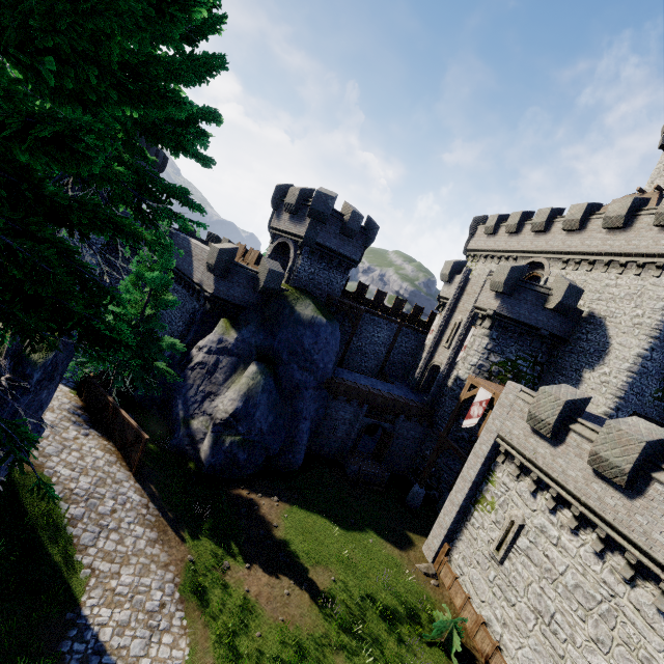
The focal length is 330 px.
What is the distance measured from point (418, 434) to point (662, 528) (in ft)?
52.1

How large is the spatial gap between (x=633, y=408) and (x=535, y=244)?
13975 mm

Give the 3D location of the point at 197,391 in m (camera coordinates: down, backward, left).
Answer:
(3.59, -19.98, 8.09)

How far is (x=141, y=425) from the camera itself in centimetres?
1973

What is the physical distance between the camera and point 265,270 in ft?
70.8

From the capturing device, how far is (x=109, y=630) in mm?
10180

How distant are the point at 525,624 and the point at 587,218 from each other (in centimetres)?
2402

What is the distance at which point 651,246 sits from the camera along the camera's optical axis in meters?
18.8

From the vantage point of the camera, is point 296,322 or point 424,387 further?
point 424,387

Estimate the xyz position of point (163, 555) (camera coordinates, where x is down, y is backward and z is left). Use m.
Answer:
(8.55, -12.70, 6.45)

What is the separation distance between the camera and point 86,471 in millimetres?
13656

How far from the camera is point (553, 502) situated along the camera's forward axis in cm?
1361

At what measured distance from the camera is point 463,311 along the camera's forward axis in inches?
1043

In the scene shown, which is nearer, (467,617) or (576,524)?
(576,524)

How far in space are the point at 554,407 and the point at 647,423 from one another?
2861mm

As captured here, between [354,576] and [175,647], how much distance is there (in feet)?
25.8

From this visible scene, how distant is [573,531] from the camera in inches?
502

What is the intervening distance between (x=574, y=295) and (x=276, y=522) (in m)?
21.6

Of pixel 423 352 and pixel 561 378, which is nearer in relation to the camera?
pixel 561 378

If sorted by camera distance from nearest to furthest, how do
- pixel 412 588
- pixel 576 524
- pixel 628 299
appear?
1. pixel 576 524
2. pixel 412 588
3. pixel 628 299

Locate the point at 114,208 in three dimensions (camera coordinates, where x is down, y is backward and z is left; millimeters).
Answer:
(-3317, -8883, 5815)

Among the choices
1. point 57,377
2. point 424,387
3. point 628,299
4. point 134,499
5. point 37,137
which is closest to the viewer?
point 37,137

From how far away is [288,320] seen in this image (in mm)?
22234
